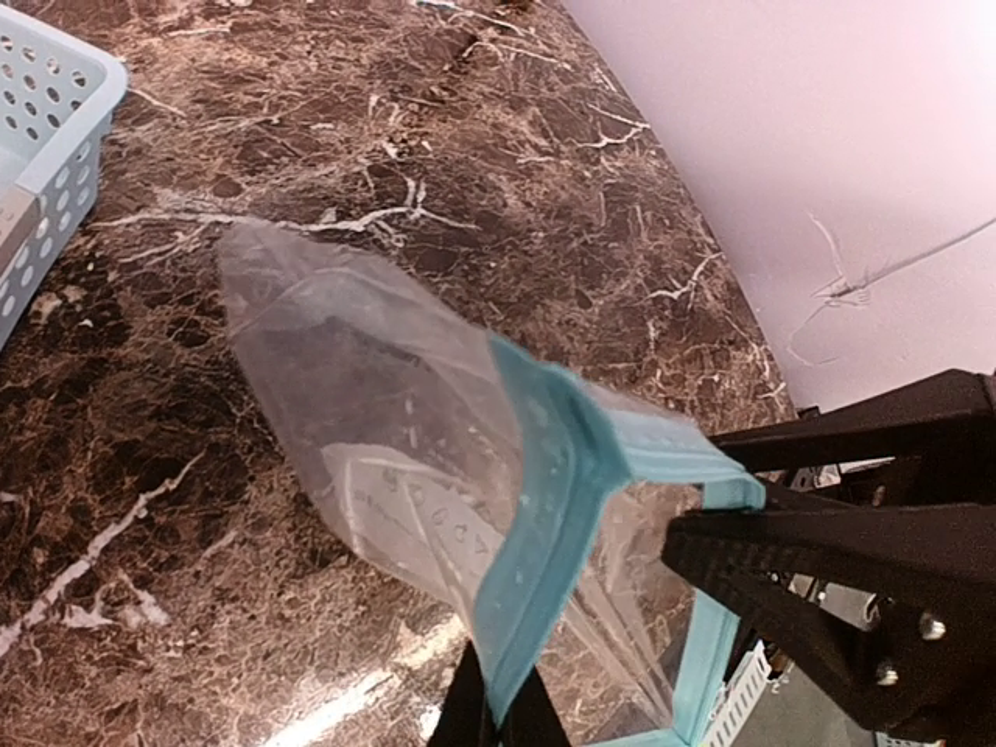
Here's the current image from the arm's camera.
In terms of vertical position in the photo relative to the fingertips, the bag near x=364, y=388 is further up.
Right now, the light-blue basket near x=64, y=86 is 24 cm from the gripper tips.
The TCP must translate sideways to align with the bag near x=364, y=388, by 6 cm left.
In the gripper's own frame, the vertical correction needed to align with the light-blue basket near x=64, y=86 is 13 cm up.
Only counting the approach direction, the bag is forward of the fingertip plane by 15 cm.
